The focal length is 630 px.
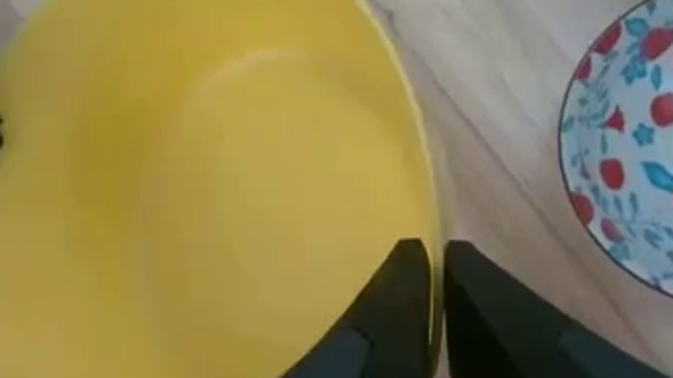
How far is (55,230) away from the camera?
6.34 inches

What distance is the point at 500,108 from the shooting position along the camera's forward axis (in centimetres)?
29.2

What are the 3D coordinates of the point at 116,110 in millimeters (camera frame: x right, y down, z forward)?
(-55, -20, 161)

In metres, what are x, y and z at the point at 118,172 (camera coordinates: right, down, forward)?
(-0.056, -0.004, 0.166)

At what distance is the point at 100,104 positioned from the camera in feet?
0.522

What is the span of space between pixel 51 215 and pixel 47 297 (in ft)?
0.065

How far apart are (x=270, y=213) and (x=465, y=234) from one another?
0.531ft

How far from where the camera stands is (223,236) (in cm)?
15.8

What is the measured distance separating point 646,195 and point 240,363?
19.0 cm

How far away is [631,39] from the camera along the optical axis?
234 millimetres

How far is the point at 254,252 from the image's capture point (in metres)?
0.154

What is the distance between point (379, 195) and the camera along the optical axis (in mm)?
140

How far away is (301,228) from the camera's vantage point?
0.149 meters

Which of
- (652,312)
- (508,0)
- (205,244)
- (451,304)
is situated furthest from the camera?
(508,0)

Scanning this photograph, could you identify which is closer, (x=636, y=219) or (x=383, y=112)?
(x=383, y=112)

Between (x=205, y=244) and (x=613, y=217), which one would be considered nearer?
(x=205, y=244)

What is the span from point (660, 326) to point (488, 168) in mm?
101

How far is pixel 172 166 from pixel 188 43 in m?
0.032

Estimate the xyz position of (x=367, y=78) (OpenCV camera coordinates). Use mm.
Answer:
(7, -24, 139)

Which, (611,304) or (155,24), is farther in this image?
(611,304)

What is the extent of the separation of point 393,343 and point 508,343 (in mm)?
13

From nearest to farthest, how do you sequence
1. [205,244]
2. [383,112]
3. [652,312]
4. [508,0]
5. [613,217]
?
[383,112] < [205,244] < [613,217] < [652,312] < [508,0]

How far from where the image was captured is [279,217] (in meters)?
0.152
